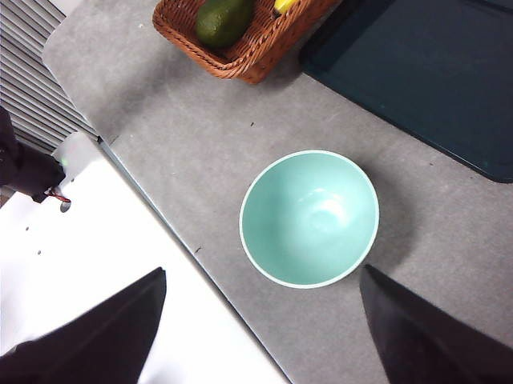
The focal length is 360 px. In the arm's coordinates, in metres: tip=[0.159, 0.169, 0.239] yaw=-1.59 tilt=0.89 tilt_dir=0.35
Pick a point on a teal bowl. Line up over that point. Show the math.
Teal bowl: at (310, 218)
Spot straight below the gripper: (367, 329)
Offset right in the image ≈ -0.042 m
Offset up in the image ≈ 0.101 m
Image right, in the arm's axes = (cos(yaw), sin(yaw)) = (cos(-1.59), sin(-1.59)) = (-0.019, -1.000)
Image up, in the arm's axes = (-sin(yaw), cos(yaw)) = (1.000, -0.019)
Move = offset right × image right + offset up × image up = -0.042 × (-0.019, -1.000) + 0.101 × (1.000, -0.019) = (0.102, 0.040) m
Goal = tip + move = (0.159, 0.169) + (0.102, 0.040) = (0.261, 0.209) m
Distance to move = √(0.102² + 0.040²) = 0.110 m
Lined up before the move (within 0.02 m)? 0.110 ≥ 0.02, so no
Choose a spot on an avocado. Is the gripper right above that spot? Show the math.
Avocado: at (223, 19)
Spot straight below the gripper: (367, 329)
Offset right in the image ≈ -0.123 m
Offset up in the image ≈ 0.356 m
Image right, in the arm's axes = (cos(yaw), sin(yaw)) = (cos(-1.59), sin(-1.59)) = (-0.019, -1.000)
Image up, in the arm's axes = (-sin(yaw), cos(yaw)) = (1.000, -0.019)
Move = offset right × image right + offset up × image up = -0.123 × (-0.019, -1.000) + 0.356 × (1.000, -0.019) = (0.358, 0.116) m
Goal = tip + move = (0.159, 0.169) + (0.358, 0.116) = (0.517, 0.285) m
Distance to move = √(0.358² + 0.116²) = 0.376 m
Lined up (within 0.02 m)? 0.376 ≥ 0.02, so no
